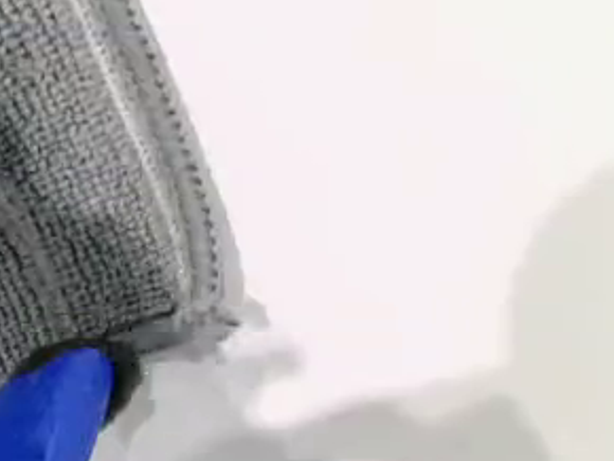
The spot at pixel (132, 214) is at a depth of 14.8 centimeters.
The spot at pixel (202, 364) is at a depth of 15.0 centimeters.
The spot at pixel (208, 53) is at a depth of 14.2 centimeters.
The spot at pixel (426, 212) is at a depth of 14.0 centimeters.
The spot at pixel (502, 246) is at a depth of 13.9 centimeters.
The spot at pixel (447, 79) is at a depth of 13.7 centimeters.
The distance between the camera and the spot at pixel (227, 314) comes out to 14.8 centimeters.
